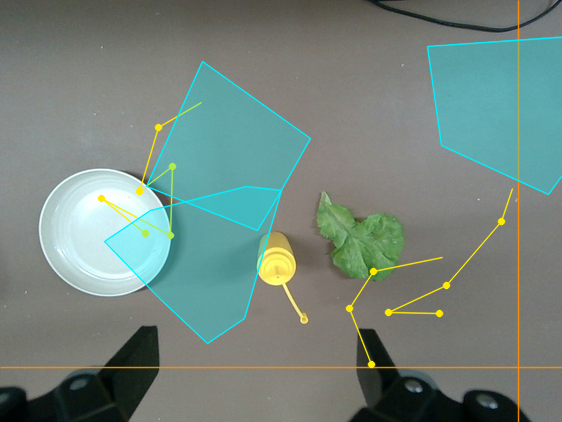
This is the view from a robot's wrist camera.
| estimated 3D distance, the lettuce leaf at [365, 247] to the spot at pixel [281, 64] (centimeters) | 31.5 |
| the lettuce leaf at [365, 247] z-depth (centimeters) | 54.7 |
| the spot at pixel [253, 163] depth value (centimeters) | 53.7 |
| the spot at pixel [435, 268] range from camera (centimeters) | 56.8 |
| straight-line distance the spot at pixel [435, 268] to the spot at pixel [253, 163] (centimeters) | 35.1 |
